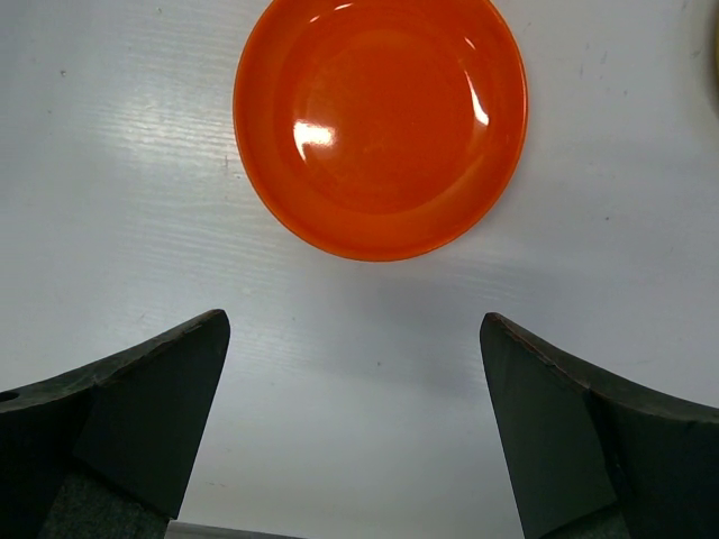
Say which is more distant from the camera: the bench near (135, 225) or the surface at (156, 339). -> bench near (135, 225)
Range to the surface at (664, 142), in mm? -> 245
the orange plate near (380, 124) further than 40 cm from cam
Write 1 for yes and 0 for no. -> 0
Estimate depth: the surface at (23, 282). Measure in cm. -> 26.3
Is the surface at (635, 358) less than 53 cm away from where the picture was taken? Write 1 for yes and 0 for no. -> 1
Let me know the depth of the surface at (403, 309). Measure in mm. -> 266
